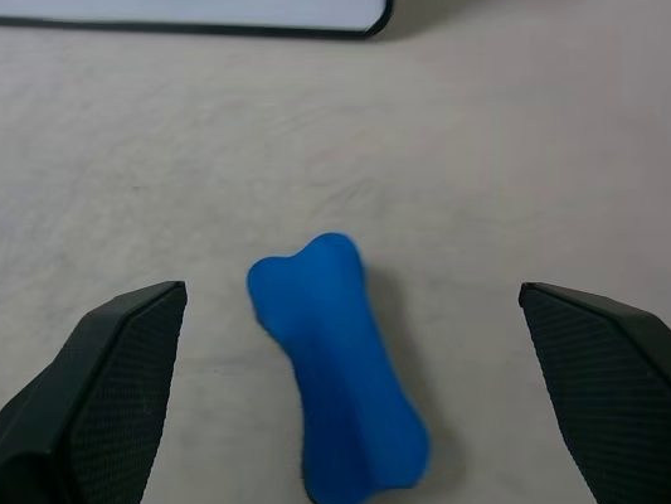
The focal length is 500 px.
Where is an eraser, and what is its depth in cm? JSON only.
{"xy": [339, 369], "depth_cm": 13.2}
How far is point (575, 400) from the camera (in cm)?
8.3
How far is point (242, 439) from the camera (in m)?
0.136
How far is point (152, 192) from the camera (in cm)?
18.9
